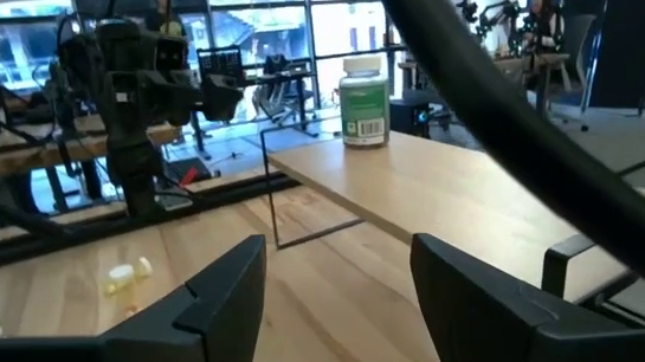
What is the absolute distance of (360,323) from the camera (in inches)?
14.22

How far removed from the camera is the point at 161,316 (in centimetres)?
6.0

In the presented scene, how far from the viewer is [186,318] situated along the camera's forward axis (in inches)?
2.34

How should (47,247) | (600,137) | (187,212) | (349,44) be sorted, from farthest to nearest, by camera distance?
(349,44) > (600,137) > (187,212) > (47,247)

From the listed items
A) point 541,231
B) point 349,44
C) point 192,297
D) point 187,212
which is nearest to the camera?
point 192,297

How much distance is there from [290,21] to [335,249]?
393.9cm

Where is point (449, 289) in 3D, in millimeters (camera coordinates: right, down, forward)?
(29, 24, 87)

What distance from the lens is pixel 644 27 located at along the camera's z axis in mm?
3765

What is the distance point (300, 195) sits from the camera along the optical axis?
618 millimetres

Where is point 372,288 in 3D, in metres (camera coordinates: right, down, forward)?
(0.053, 0.114, 0.408)

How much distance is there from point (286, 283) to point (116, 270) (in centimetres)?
19.7

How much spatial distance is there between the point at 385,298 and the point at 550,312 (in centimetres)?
34.3

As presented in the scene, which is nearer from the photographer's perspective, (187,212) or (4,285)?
(4,285)

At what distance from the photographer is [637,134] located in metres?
3.479

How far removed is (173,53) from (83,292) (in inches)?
10.82

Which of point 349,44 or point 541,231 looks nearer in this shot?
point 541,231

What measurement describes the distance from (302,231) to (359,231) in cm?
7.6

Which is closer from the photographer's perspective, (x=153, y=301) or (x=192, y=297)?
(x=192, y=297)

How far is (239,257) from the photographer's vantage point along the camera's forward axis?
0.286 ft

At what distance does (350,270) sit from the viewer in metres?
0.436

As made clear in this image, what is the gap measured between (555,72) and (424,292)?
4.352 metres

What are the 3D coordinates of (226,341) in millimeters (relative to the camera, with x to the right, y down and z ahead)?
(-17, 28, 67)

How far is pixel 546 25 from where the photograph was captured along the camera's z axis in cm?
346.7
